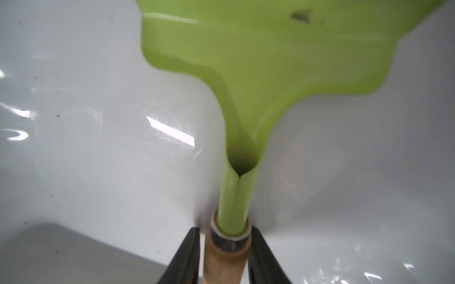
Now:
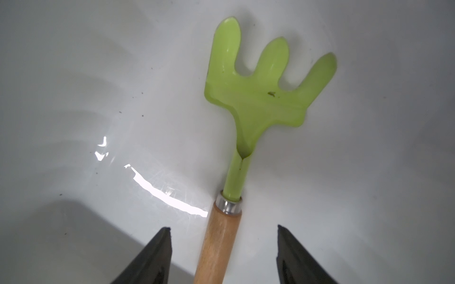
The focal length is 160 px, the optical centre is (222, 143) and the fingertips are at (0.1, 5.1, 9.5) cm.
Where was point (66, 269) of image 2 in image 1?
out of view
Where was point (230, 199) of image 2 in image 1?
[227, 234]
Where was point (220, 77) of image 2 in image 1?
out of view
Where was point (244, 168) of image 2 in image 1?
[244, 190]
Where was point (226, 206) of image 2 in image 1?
[224, 242]
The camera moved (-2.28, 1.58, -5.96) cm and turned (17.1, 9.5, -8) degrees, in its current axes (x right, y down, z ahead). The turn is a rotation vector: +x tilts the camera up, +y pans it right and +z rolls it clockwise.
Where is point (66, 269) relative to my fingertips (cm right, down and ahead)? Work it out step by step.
In image 1: out of view, so can't triangulate
Estimated depth ≈ 12.0 cm
Right of the camera ≈ -11.7 cm
Down from the camera ≈ 8.9 cm
From the fingertips = (right, down, depth) − fingertips = (-11.7, 8.9, 12.0) − (0.1, 5.1, 9.5) = (-11.8, 3.8, 2.5) cm
Between the fingers? no
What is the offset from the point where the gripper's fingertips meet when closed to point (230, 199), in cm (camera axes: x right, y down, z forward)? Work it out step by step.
In image 1: (227, 234)
Lens distortion: small
With the camera's turn undone = (227, 234) rotated by (-17.1, -9.5, 8) degrees = (177, 313)
Parallax in y = 313 − 199 = 114 px
Pixels from centre = 313 − 143 = 170 px
Depth = (focal length × move down − pixels from centre × move ahead) ÷ parallax = (160 × 1.58 − 170 × (-5.96)) ÷ 114 = (252.8 − (-1013.2)) ÷ 114 = 1266 ÷ 114 = 11.1 cm
Right of the camera ≈ 0.5 cm
Down from the camera ≈ 3.7 cm
From the fingertips = (right, down, depth) − fingertips = (0.5, 3.7, 11.1) − (0.1, 5.1, 9.5) = (0.4, -1.4, 1.6) cm
Between the fingers? no
